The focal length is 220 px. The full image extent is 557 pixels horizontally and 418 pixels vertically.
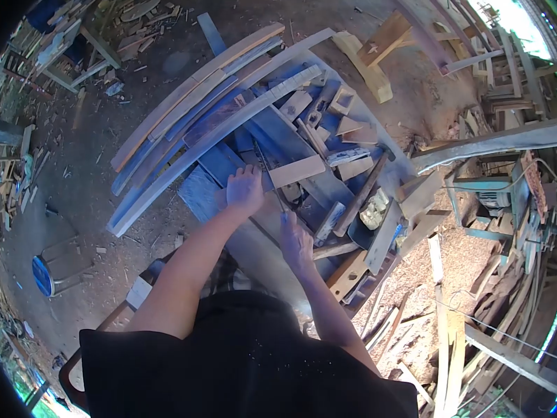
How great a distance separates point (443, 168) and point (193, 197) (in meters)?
1.803

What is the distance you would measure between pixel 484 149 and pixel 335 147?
2.797 ft

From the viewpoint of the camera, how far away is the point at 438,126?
4.610 feet

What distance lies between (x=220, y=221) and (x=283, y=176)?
0.202 metres

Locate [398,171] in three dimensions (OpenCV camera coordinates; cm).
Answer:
(44.2, -13.9, 69.4)

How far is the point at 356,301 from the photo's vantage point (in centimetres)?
61.4

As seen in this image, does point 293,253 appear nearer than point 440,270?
Yes

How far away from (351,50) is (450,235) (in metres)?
1.683

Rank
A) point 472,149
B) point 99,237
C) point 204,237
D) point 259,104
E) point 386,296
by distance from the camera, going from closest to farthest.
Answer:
point 204,237, point 259,104, point 472,149, point 99,237, point 386,296

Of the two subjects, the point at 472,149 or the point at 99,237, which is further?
the point at 99,237

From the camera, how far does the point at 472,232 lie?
1.309 meters

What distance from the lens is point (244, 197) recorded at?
47.0 cm

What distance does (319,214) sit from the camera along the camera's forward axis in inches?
26.26

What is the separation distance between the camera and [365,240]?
0.618 m

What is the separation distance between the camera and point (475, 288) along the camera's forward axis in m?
1.526

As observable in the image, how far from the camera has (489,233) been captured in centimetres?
123.3

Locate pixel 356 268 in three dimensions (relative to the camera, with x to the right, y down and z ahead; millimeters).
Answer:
(237, 182, 606)

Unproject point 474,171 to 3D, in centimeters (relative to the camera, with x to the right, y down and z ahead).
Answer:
(184.4, -36.1, 136.6)

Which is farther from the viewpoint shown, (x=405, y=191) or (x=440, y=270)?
(x=440, y=270)

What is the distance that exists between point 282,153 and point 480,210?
78.87 inches

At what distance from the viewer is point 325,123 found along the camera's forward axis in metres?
0.644

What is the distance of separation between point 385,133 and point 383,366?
74.24 inches

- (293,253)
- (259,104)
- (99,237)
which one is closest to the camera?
(293,253)
